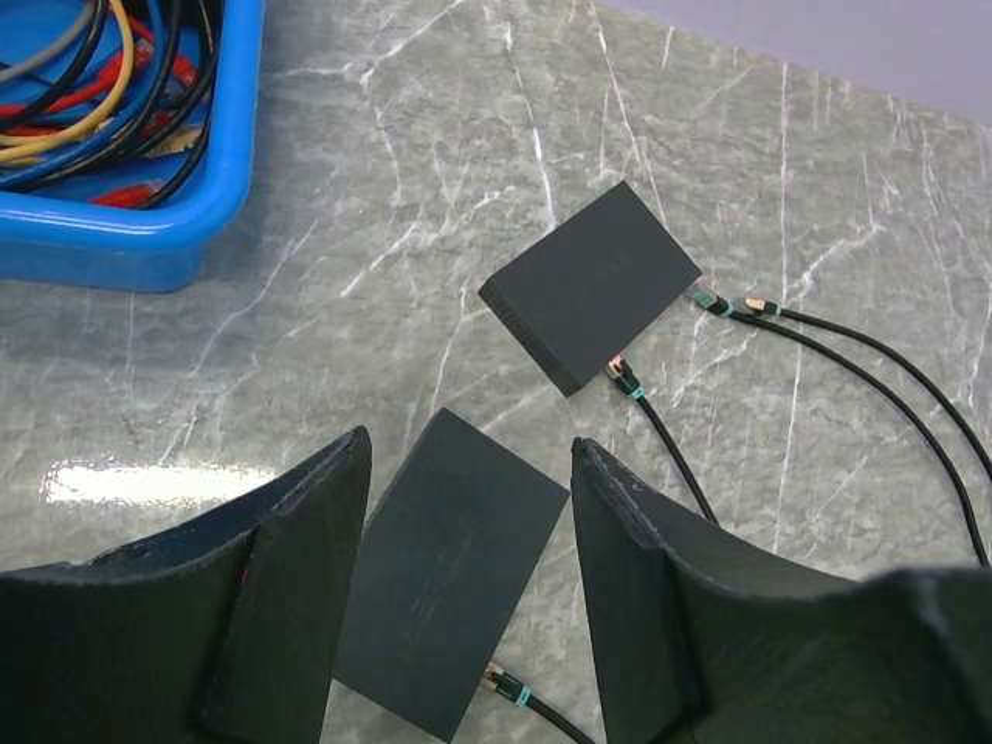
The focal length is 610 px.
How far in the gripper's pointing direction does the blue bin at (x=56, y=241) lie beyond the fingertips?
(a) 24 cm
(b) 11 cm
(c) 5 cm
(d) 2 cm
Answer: b
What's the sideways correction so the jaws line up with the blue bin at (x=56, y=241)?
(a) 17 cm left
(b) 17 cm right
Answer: a
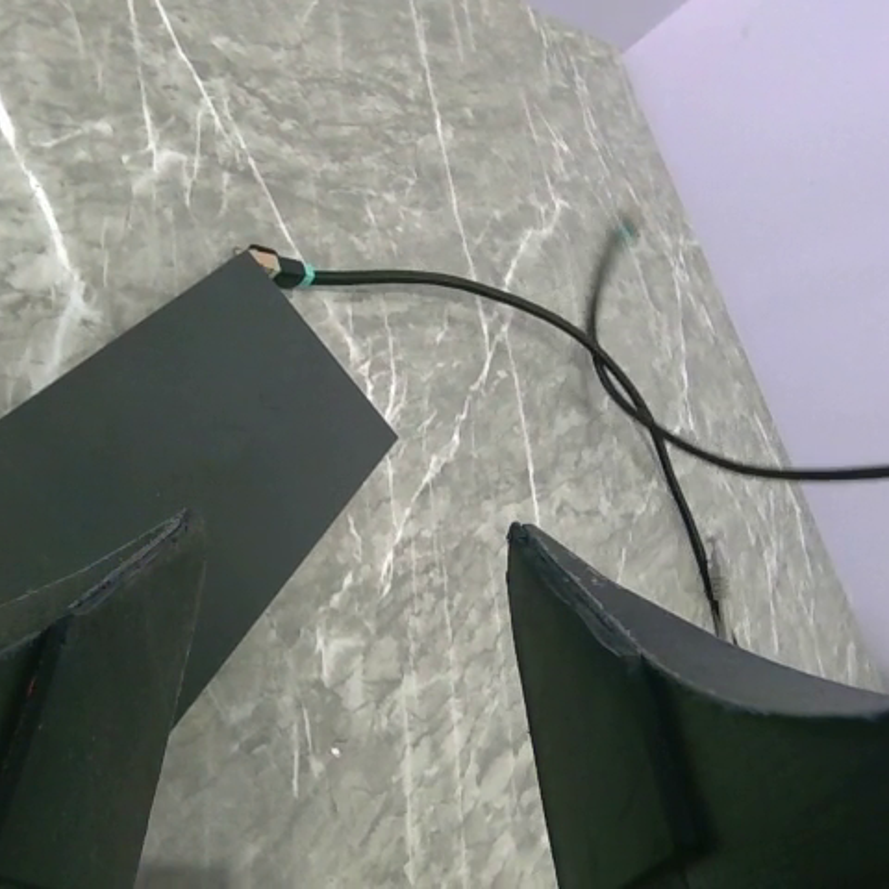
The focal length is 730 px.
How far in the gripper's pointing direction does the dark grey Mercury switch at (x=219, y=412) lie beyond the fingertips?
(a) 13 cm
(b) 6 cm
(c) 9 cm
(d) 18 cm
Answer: c
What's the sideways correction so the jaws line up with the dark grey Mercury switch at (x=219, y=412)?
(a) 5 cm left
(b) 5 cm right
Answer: a
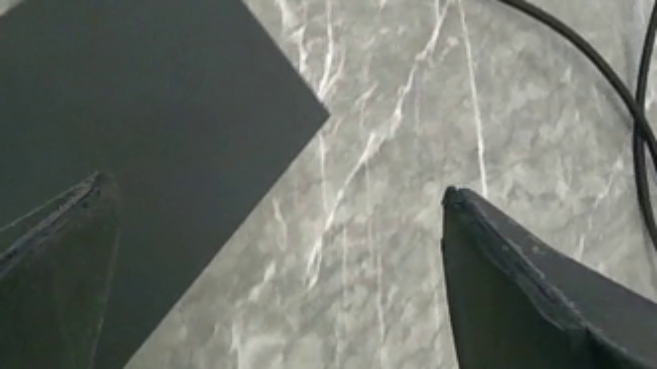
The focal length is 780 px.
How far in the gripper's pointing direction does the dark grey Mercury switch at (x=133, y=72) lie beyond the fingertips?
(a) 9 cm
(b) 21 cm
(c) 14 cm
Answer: a
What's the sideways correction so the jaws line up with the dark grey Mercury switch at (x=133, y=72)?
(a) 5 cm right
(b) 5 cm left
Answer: b
